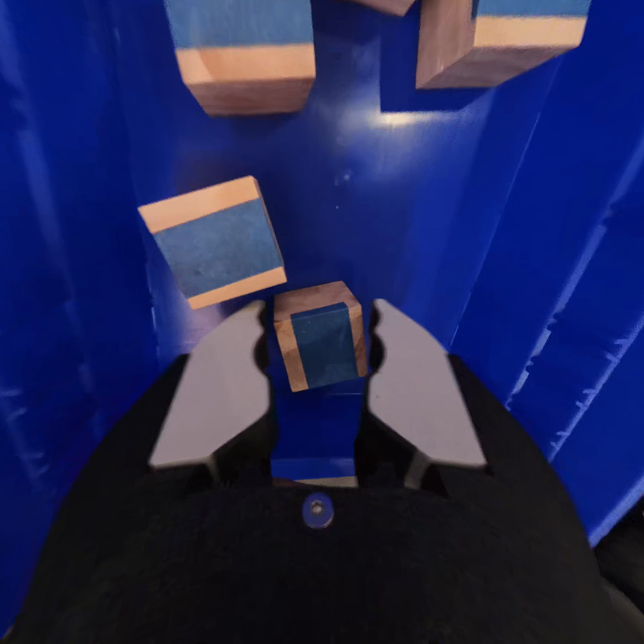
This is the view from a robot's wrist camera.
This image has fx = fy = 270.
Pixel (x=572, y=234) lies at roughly 4.6 in from the camera.
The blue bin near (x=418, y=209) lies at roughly 5.6 in from the camera.
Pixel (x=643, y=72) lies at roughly 3.8 in from the camera.
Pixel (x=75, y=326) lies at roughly 3.6 in from the camera.
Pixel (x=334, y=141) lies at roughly 4.9 in from the camera.
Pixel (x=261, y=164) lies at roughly 4.8 in from the camera.
